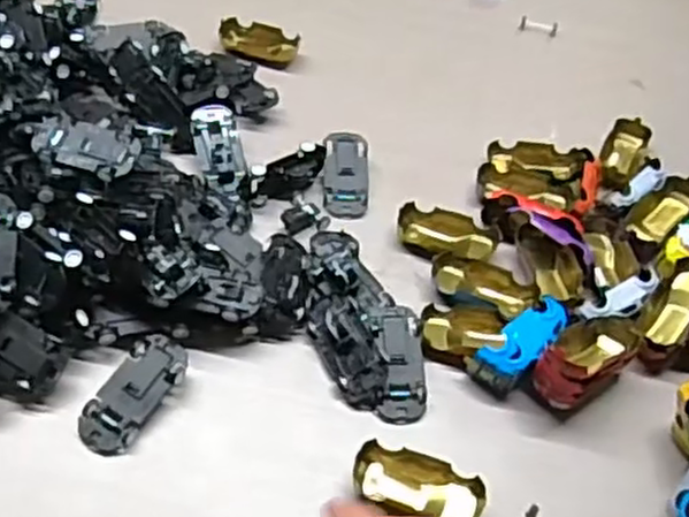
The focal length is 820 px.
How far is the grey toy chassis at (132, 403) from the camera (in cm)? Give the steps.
Edges: (174, 341), (88, 449)
Real size: about 7.3 cm
Size in pixels = sqrt((174 - 88)^2 + (449 - 341)^2) = 138 px
Depth = focal length * real size / size in pixels = 820 * 7.3 / 138 = 43.4 cm
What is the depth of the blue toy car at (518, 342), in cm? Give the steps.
Edges: (554, 299), (481, 387)
Real size: about 6.5 cm
Size in pixels = sqrt((554 - 481)^2 + (387 - 299)^2) = 114 px
Depth = focal length * real size / size in pixels = 820 * 6.5 / 114 = 46.8 cm
